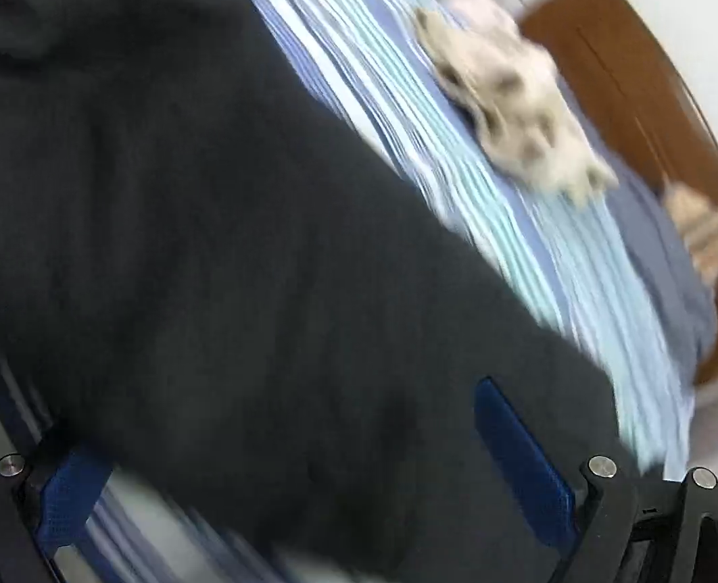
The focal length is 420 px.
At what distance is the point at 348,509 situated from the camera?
12.2 centimetres

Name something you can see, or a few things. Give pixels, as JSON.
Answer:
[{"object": "dark fabric", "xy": [171, 192]}]

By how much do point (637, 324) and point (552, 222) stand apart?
591 mm

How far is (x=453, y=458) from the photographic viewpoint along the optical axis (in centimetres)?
14.7

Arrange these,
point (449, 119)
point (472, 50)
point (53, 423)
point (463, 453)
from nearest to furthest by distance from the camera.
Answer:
point (53, 423) < point (463, 453) < point (449, 119) < point (472, 50)

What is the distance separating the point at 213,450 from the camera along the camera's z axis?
0.317ft

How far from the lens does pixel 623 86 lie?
1.225 m

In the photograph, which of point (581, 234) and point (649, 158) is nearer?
point (581, 234)

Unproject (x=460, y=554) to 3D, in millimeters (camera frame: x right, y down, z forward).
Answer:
(42, 101, 136)

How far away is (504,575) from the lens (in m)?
0.142

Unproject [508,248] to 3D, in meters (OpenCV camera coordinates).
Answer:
(0.114, -0.031, 0.302)

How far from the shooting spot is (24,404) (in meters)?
0.072

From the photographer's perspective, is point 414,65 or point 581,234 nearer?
point 414,65

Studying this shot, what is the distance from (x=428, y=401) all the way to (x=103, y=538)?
0.379 ft

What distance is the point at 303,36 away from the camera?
8.49 inches

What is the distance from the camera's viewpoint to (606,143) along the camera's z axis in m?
1.336

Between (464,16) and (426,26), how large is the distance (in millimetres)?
423

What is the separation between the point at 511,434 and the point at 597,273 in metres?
0.637
